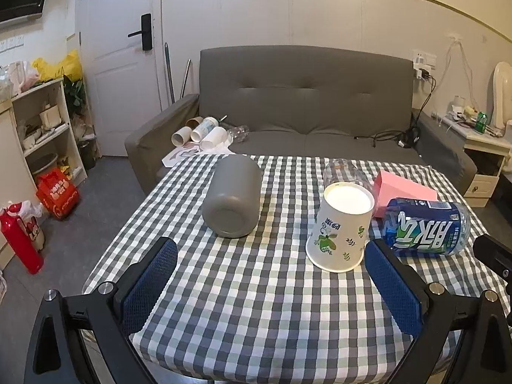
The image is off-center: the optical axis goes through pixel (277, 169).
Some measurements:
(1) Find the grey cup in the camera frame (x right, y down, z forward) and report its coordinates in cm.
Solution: (-4.2, 2.8, 25.1)
